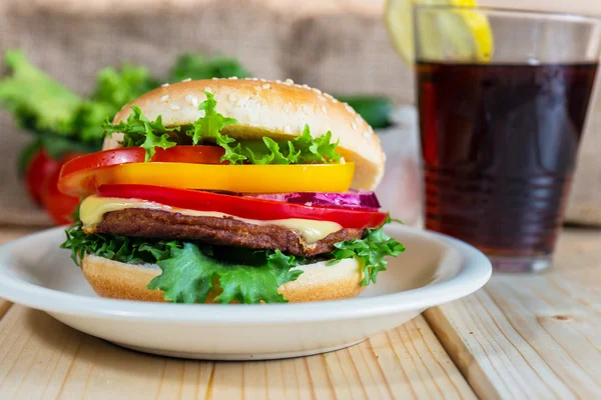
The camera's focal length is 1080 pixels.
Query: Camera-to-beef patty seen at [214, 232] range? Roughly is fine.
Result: Depth: 0.38m.
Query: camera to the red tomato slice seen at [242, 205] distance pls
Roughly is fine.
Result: It's 0.39m away.
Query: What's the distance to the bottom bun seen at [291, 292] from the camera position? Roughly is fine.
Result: About 0.39m from the camera.
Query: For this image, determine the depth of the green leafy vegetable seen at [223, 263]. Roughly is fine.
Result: That's 0.38m.
